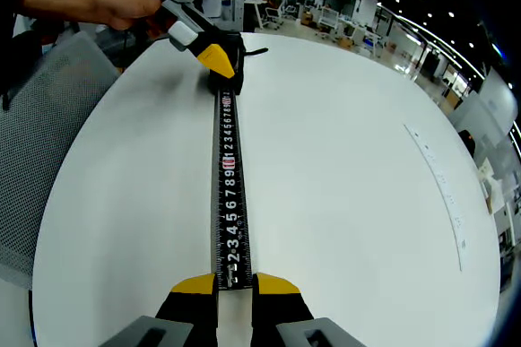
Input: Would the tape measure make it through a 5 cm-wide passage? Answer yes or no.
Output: yes
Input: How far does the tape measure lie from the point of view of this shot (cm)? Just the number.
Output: 11.3
